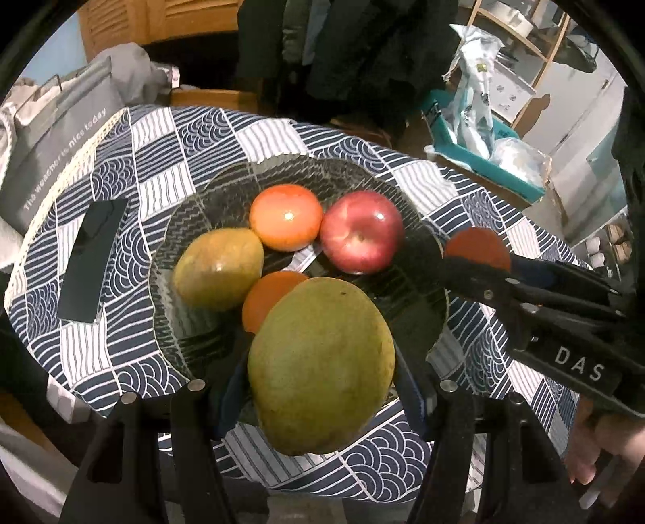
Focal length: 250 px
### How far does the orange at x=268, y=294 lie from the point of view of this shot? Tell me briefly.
About 16.4 centimeters.

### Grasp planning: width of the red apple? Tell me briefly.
I'd put it at 6.6 centimeters.

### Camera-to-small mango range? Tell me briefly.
Depth: 16.3 centimeters.

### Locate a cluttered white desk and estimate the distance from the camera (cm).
The camera can't see the cluttered white desk from here.

